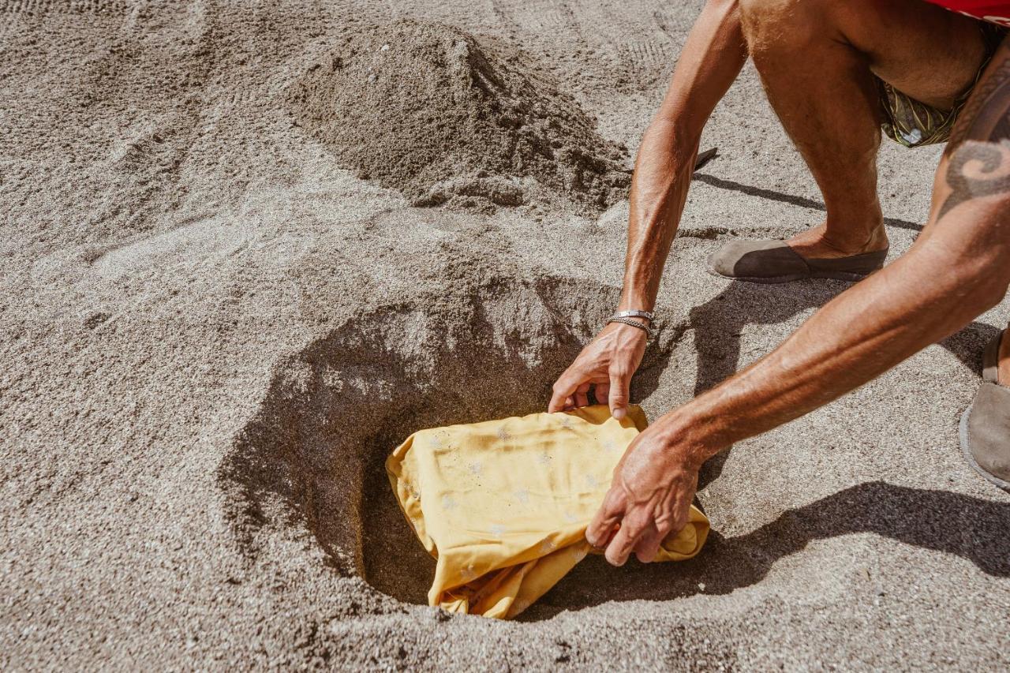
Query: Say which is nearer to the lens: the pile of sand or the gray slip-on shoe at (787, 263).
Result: the gray slip-on shoe
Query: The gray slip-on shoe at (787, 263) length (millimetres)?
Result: 265 millimetres
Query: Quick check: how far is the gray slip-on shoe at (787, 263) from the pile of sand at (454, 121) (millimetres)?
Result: 628 millimetres
